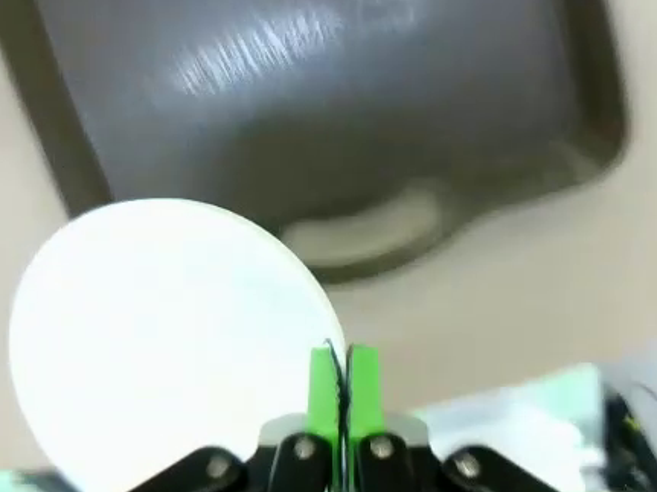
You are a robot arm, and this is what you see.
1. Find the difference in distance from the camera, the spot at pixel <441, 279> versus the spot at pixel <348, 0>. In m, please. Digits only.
0.062
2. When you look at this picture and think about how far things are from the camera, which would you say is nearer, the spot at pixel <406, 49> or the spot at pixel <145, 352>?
spot at pixel <145, 352>
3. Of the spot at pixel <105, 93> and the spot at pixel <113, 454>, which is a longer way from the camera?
spot at pixel <105, 93>
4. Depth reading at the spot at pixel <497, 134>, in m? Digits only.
0.265
